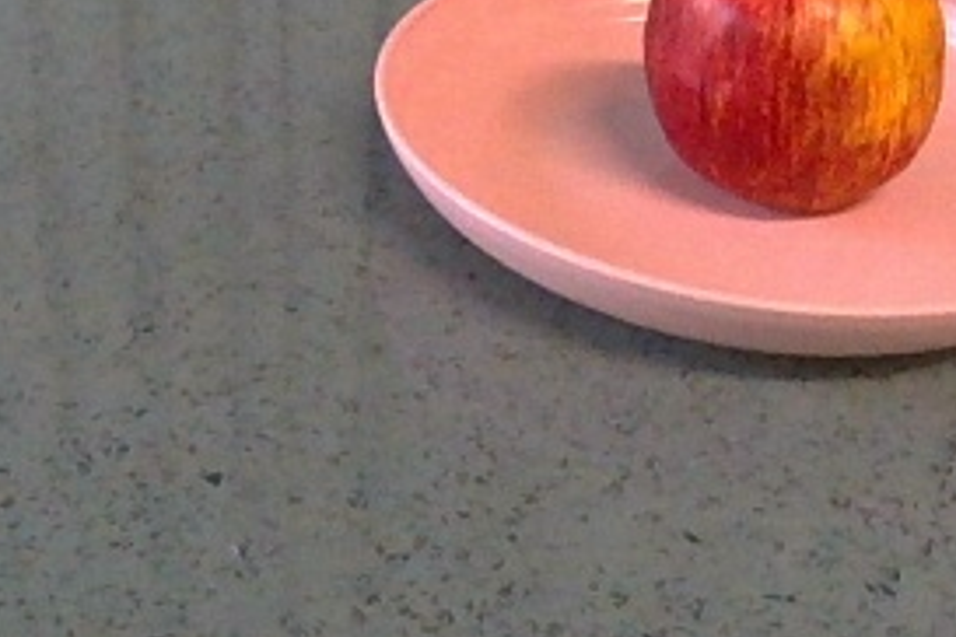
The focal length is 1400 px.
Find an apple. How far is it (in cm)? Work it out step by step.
Pixel: (796, 36)
Edges: (646, 63), (943, 63)
Size in pixels = 943 - 646 = 297 px
Physical size: about 6.8 cm
Depth = focal length * physical size / size in pixels = 1400 * 6.8 / 297 = 32.1 cm
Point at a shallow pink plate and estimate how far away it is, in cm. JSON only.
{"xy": [509, 82], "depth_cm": 39.7}
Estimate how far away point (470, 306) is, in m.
0.32
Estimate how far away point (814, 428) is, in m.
0.28
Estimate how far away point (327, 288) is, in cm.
32.5
